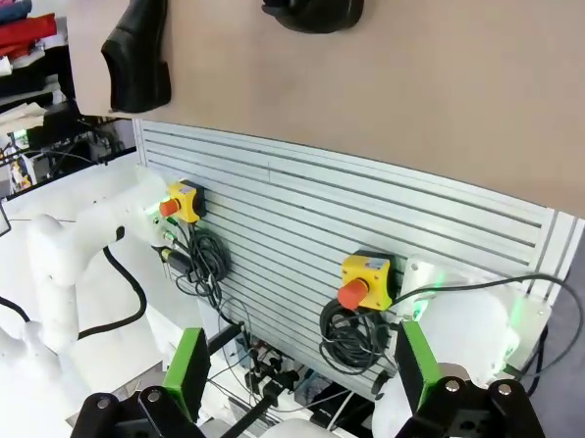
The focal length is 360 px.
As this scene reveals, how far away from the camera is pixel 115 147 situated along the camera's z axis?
291.1cm

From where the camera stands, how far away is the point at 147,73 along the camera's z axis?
490 millimetres

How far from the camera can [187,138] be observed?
79.7 centimetres

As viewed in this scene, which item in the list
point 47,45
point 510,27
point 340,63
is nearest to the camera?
point 510,27

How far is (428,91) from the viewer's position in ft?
0.990

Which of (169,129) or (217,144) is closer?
(217,144)

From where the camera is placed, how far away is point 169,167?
895 mm

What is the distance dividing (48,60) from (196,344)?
6.818ft

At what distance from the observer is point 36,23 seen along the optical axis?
1.298 metres

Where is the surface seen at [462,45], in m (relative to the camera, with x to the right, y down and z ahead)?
(0.148, -0.154, 0.262)

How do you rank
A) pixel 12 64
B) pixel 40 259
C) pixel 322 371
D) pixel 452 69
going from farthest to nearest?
pixel 12 64 > pixel 322 371 > pixel 40 259 > pixel 452 69

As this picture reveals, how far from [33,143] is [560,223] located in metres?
3.050

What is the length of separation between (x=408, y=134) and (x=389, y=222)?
235 millimetres

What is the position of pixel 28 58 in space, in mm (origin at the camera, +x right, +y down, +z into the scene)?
(-1397, -869, 1373)

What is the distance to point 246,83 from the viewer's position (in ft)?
1.430

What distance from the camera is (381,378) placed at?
659 millimetres

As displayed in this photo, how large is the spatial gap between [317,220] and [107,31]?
1.944 ft

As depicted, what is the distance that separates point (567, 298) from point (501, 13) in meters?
1.272

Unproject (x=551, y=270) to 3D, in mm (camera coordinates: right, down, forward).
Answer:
(357, 69, 396)

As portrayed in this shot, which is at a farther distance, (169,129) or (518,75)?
(169,129)

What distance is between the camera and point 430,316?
469mm

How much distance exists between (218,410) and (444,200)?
105.4cm

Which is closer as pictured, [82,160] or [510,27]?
[510,27]
